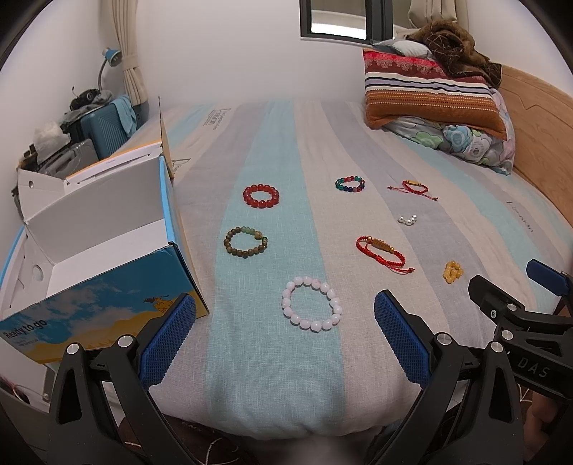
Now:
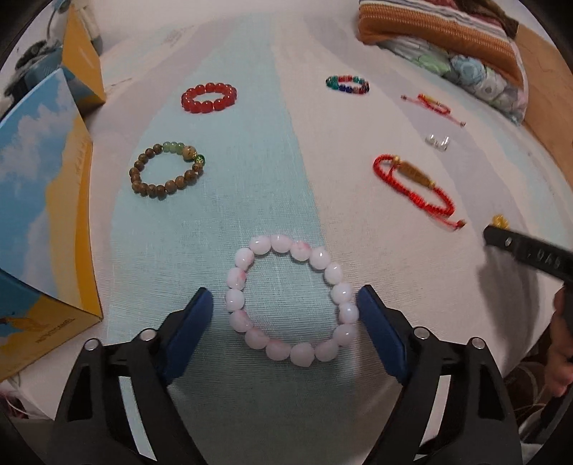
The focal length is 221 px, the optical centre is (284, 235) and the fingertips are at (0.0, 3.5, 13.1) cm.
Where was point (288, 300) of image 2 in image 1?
[310, 305]
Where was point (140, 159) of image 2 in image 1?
[229, 234]
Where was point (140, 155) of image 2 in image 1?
[228, 232]
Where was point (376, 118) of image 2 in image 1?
[364, 211]
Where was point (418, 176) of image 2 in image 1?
[383, 246]
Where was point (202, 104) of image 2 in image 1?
[259, 202]
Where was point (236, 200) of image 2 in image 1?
[285, 261]
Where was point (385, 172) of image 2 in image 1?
[362, 246]
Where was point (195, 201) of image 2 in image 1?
[264, 260]
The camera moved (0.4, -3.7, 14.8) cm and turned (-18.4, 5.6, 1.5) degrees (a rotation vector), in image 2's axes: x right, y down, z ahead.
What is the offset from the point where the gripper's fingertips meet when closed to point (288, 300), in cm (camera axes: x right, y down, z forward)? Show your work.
In image 1: (310, 305)
Lens distortion: small
With the camera's turn undone = (310, 305) rotated by (18.4, -5.6, -1.5) degrees = (288, 231)
Parallax in y = 231 - 300 = -69 px
Pixels from centre = 231 - 235 = -4 px
Depth = (focal length × move down - pixels from centre × move ahead) / parallax = (221 × (-3.7) - (-4) × 14.8) / (-69) = (-817.7 - (-59.2)) / (-69) = -758.5 / (-69) = 11.0 cm
Right of the camera ≈ 0.2 cm
Down from the camera ≈ 3.4 cm
Offset = (right, down, depth) - fingertips = (0.2, 3.4, 11.0) - (0.0, 3.5, 13.1) = (0.2, -0.1, -2.1) cm
Would closing now pinch that exact spot? yes
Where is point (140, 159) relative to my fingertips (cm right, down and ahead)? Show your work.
In image 1: (229, 234)
Lens distortion: too large to triangulate
Depth ≈ 14.5 cm
Right of the camera ≈ -11.8 cm
Down from the camera ≈ -6.3 cm
Offset = (right, down, depth) - fingertips = (-11.8, -6.3, 14.5) - (0.0, 3.5, 13.1) = (-11.8, -9.8, 1.4) cm
Would closing now pinch that exact spot? no
